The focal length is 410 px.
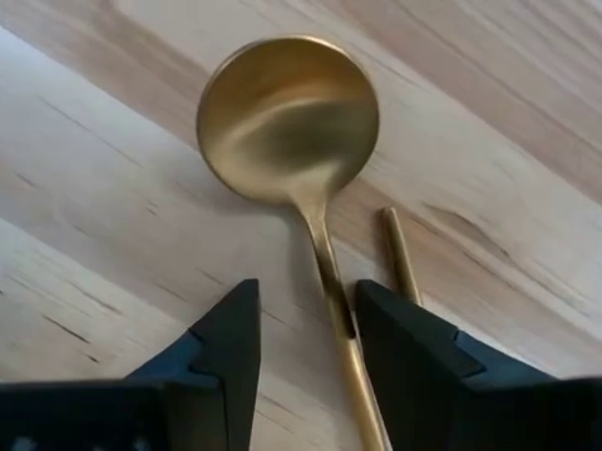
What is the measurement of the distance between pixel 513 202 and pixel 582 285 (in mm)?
29

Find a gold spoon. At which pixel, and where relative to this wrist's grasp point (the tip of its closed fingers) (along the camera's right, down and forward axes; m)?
(299, 138), offset (-0.006, -0.036, -0.027)

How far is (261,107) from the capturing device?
3.13 inches

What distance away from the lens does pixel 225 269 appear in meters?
0.10

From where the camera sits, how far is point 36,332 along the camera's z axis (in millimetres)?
101

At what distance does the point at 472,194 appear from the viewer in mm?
95

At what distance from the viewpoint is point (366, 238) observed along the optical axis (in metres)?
0.10

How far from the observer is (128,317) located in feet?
0.33

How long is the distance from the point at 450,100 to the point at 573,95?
2.7 cm

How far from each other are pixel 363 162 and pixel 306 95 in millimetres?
18

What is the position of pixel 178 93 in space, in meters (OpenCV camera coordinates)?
(-0.026, -0.028, 0.086)

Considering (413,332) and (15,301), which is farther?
(15,301)

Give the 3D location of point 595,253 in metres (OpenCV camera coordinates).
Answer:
(0.071, 0.007, 0.101)

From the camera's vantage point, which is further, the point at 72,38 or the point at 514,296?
the point at 514,296

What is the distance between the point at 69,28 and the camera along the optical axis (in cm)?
8.1

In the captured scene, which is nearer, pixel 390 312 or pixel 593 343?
pixel 390 312

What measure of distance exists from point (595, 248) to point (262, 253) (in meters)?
0.08

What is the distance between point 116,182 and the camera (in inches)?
3.57
